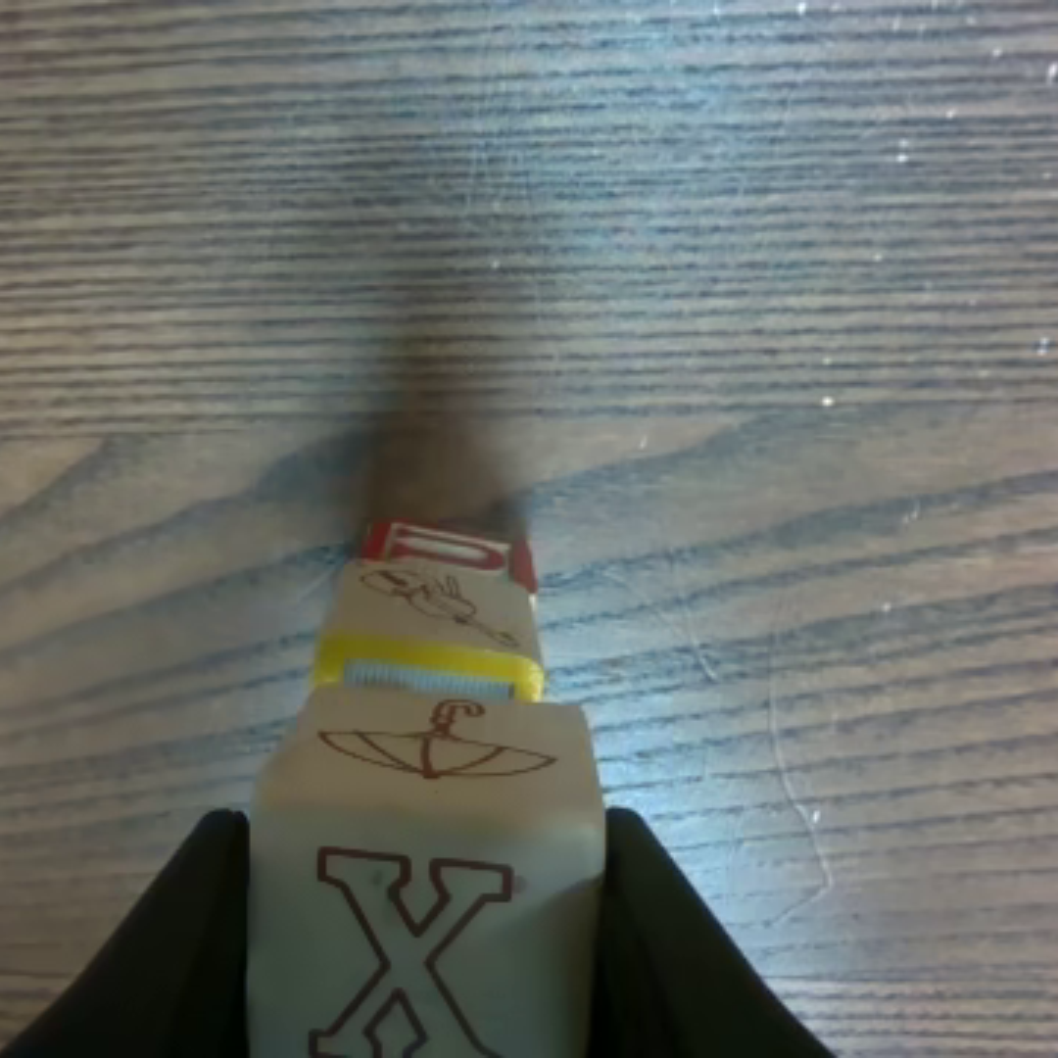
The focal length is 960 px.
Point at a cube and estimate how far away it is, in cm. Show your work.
Location: (427, 839)
Endpoints: (251, 872), (601, 872)
Apparent size = 601 - 251 = 350 px
Actual size ≈ 3.0 cm
Distance from the camera = focal length * actual size / apparent size = 960 * 3.0 / 350 = 8.2 cm
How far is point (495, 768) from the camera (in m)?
0.088
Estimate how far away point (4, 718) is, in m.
0.199
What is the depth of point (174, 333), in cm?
17.5
